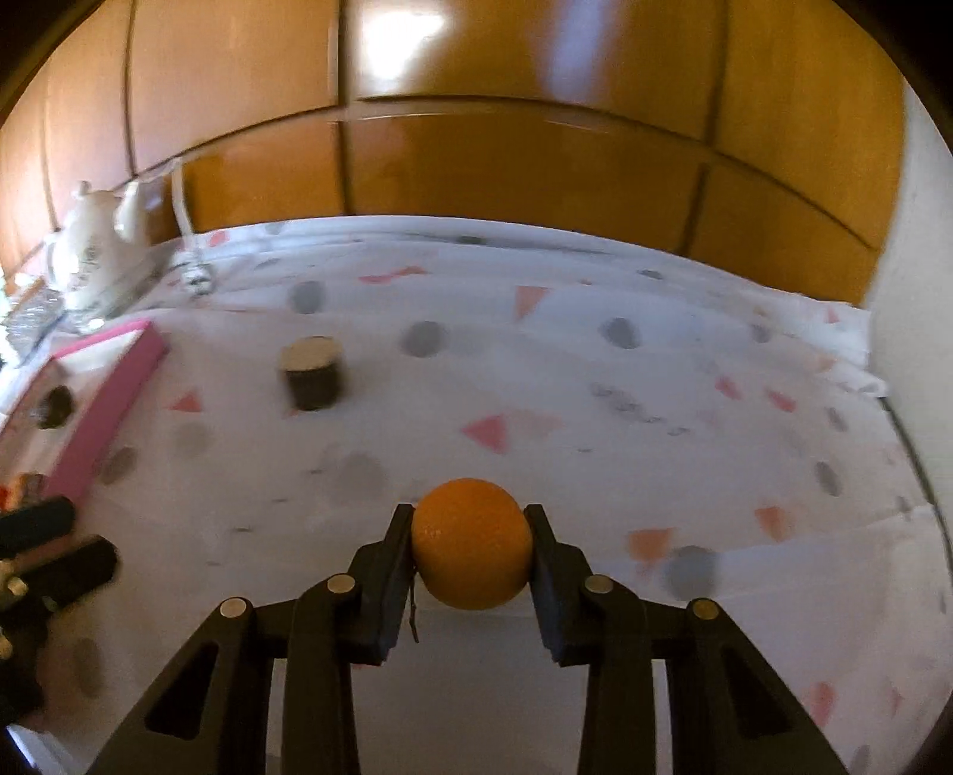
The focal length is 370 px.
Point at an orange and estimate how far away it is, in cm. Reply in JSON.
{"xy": [471, 536], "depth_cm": 8.8}
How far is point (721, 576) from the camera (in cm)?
12.3
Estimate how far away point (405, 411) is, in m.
0.187
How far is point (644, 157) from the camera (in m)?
0.269
